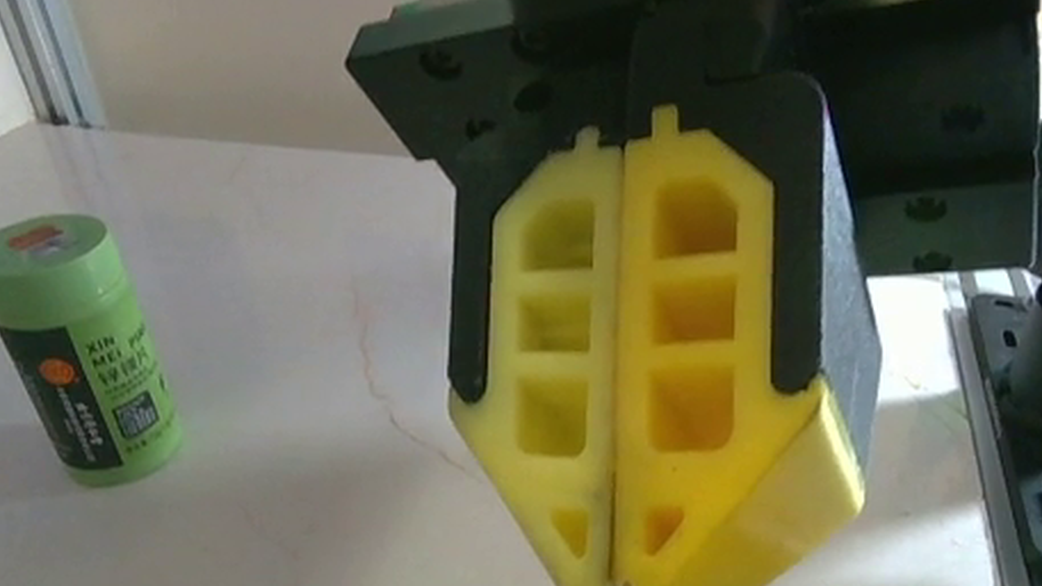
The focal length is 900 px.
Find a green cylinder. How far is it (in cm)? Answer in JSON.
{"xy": [51, 277], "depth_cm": 32.9}
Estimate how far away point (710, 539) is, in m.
0.103
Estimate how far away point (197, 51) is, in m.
0.749
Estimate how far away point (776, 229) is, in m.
0.106
